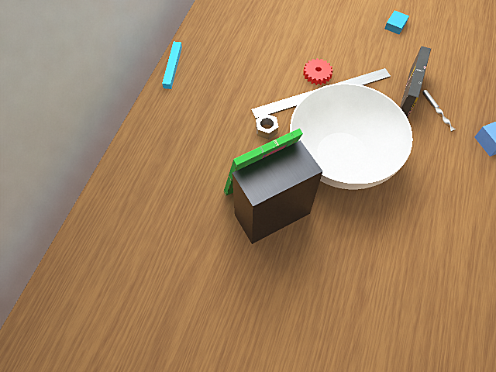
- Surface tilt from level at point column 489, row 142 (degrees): 89
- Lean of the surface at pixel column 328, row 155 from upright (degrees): 90
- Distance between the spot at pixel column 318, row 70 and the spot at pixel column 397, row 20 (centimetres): 18.1
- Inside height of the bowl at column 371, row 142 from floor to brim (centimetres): 6.1
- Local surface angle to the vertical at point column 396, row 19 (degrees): 90
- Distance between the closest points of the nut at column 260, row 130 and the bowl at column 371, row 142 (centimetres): 3.2
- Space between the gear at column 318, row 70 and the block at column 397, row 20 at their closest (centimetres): 14.2
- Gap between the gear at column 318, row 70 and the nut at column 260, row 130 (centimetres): 10.2
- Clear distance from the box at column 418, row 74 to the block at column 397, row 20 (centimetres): 8.1
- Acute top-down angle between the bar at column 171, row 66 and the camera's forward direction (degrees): 7
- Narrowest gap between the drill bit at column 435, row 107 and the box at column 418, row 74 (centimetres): 1.1
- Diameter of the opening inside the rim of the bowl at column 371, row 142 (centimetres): 16.4
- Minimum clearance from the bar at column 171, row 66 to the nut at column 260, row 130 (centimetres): 15.7
